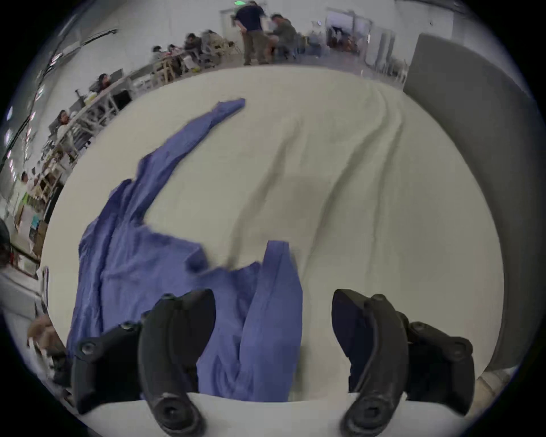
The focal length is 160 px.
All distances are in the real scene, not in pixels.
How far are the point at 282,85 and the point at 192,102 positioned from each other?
0.33 metres

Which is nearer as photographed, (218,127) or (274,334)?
(274,334)

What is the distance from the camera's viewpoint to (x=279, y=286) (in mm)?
169

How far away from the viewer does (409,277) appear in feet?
0.53

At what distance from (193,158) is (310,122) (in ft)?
0.86

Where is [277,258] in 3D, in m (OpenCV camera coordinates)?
(0.005, 0.046, 0.185)

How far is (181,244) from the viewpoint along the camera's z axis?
0.642 ft

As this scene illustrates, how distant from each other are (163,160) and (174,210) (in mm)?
148

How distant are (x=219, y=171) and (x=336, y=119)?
0.996ft

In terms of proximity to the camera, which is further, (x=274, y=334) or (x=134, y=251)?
(x=134, y=251)

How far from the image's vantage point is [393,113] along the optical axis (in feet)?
1.22

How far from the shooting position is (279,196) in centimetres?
22.6

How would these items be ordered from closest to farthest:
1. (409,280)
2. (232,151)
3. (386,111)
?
1. (409,280)
2. (232,151)
3. (386,111)

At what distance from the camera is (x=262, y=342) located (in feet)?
0.46

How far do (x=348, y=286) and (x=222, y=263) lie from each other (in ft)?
0.50

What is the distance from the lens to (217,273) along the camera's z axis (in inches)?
6.92

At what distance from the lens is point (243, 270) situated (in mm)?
179

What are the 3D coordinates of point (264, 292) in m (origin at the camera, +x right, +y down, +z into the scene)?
(-0.009, 0.080, 0.166)

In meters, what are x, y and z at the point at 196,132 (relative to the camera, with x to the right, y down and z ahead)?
(-0.180, -0.201, 0.316)

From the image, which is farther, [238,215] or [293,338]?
[238,215]

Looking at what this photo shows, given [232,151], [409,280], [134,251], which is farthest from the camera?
[232,151]

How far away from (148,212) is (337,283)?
0.31 m

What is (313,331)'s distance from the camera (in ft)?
0.48
